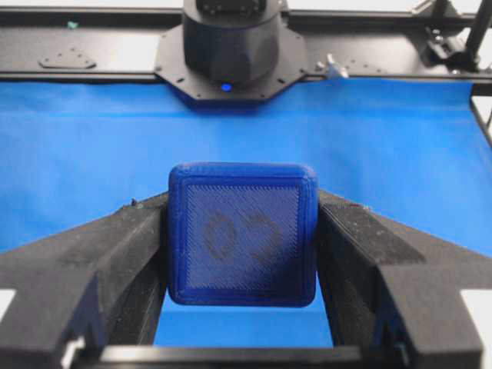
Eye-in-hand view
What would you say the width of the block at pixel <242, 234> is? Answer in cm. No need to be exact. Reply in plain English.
The width of the block at pixel <242, 234> is 4 cm.
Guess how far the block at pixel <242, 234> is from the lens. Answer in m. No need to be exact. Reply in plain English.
From the viewpoint of this photo, the block at pixel <242, 234> is 0.14 m away.
